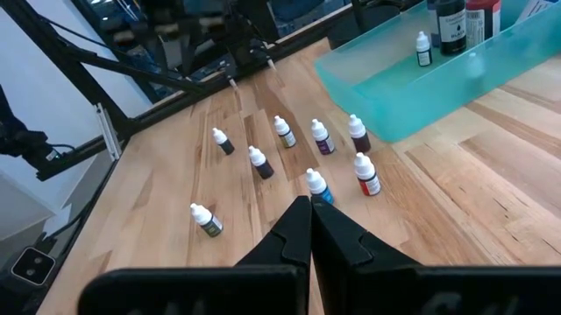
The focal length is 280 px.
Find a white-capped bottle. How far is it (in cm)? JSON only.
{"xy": [285, 134], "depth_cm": 39.8}
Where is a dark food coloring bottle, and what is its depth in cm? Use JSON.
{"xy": [259, 162], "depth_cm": 36.3}
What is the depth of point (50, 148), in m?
0.693
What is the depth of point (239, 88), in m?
0.688
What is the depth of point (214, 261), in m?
0.306
